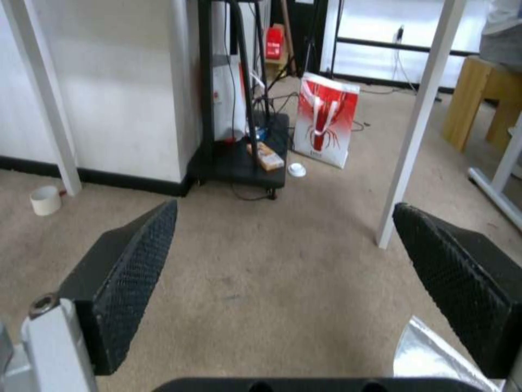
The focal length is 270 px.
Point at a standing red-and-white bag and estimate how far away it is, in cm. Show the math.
Location: (326, 120)
Opposite edges: (296, 115), (352, 125)
Apparent size = √((352 - 296)² + (125 - 115)²) = 57 px
Actual size ≈ 28.4 cm
Distance = focal length · actual size / apparent size = 270 · 28.4 / 57 = 134.5 cm
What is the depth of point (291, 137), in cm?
147.8
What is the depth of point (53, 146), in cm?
96.5
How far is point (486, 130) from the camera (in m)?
2.04
